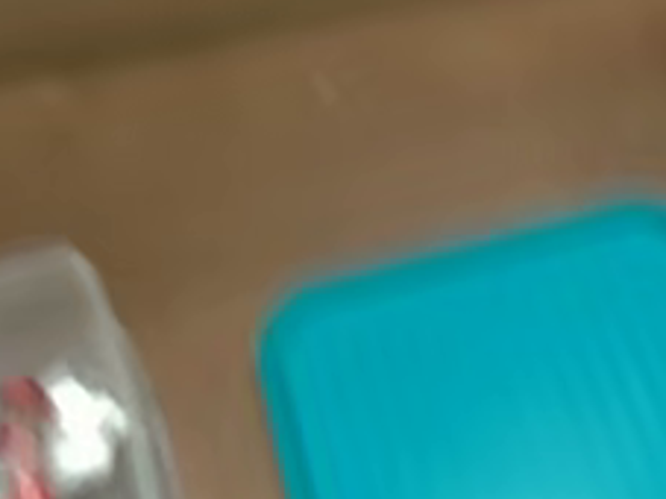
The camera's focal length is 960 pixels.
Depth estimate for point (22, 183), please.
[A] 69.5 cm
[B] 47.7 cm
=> A
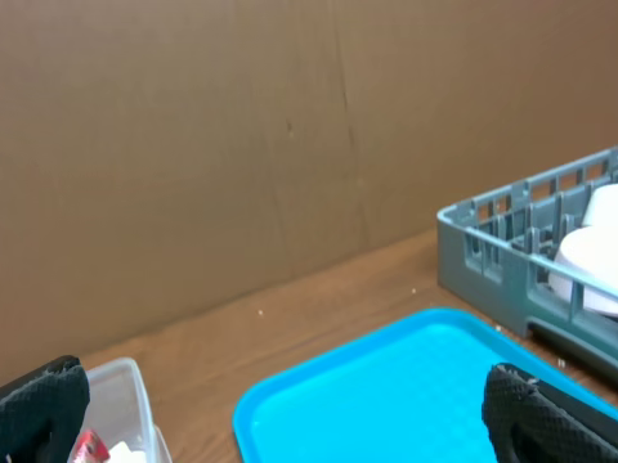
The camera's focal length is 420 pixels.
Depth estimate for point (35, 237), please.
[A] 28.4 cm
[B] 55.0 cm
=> B
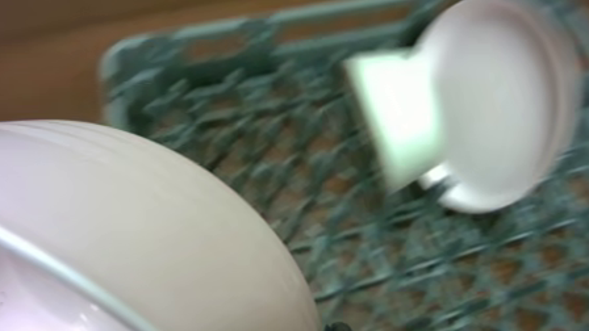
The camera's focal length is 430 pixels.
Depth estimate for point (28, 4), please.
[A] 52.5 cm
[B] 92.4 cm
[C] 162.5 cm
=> A
